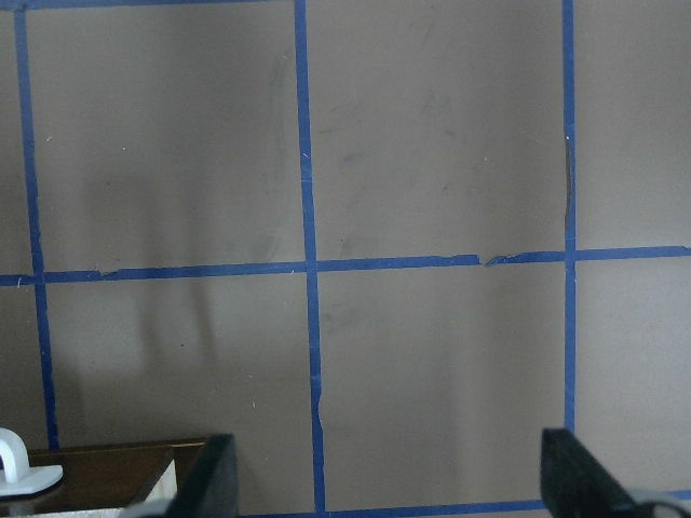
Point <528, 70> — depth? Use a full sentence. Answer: Point <528, 70> sits 44.8 cm from the camera.
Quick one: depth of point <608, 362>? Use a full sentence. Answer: From where the picture was taken, point <608, 362> is about 47.1 cm away.
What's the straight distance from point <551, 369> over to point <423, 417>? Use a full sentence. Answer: The straight-line distance between point <551, 369> and point <423, 417> is 12.7 cm.
